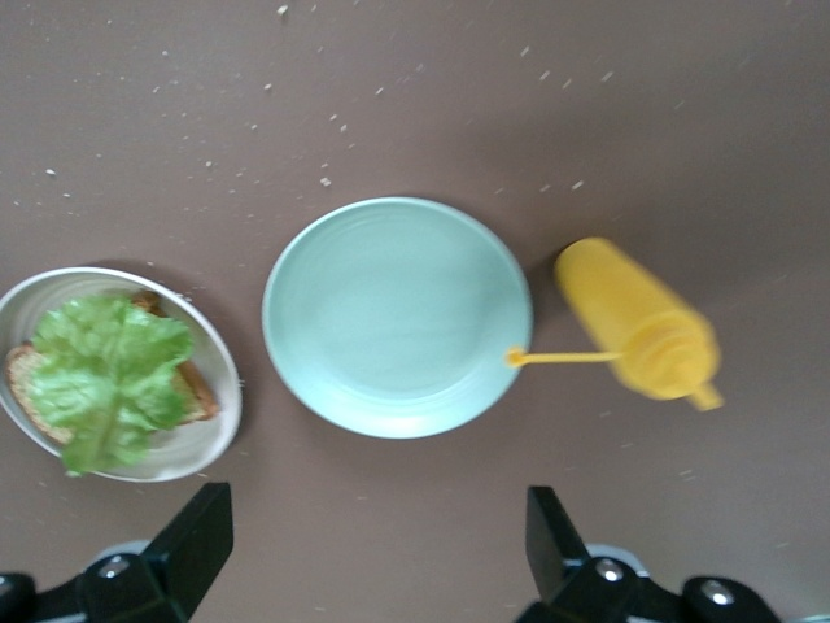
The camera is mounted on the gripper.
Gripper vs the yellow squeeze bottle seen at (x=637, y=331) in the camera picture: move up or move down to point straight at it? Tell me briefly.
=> Up, in its own frame.
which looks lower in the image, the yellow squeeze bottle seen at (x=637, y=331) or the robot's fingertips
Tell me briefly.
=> In the image, the robot's fingertips appear lower than the yellow squeeze bottle seen at (x=637, y=331).
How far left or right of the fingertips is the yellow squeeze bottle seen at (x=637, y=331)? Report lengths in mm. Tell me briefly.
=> Best guess: 123 millimetres to the right.
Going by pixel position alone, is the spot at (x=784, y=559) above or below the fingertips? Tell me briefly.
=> In the photo, the spot at (x=784, y=559) is below the fingertips.
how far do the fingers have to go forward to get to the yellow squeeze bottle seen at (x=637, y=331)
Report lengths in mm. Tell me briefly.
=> Around 95 millimetres to go.
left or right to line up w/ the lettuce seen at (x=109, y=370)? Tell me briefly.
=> Going by the photo, left.
